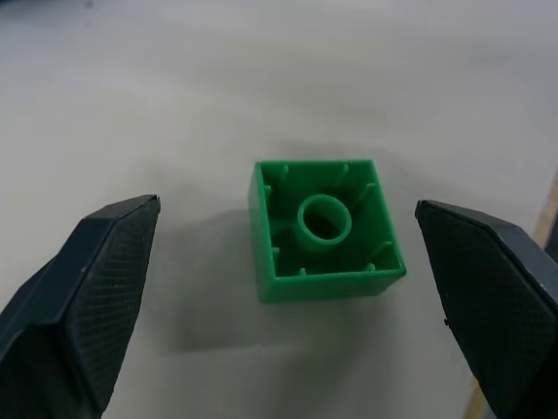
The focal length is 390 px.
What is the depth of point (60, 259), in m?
0.07
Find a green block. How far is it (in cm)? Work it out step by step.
Location: (336, 239)
Opposite edges: (252, 233), (391, 223)
Apparent size = sqrt((391 - 252)^2 + (233 - 223)^2) = 139 px
Actual size: about 3.7 cm
Distance = focal length * actual size / apparent size = 390 * 3.7 / 139 = 10.4 cm
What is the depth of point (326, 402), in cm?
9.4
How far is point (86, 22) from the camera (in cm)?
15.5
